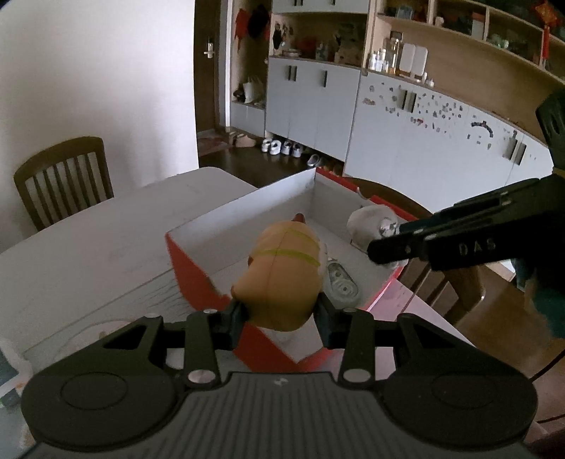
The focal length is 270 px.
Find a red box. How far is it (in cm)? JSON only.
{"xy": [186, 268], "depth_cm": 27.9}
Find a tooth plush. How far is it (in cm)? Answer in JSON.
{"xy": [367, 225], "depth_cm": 19.5}
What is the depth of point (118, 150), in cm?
101.7
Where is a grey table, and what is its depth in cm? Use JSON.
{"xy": [87, 247], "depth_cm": 40.1}
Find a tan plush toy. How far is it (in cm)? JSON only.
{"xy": [282, 275], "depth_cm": 13.1}
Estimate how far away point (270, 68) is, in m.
2.17
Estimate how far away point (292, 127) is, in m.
2.34
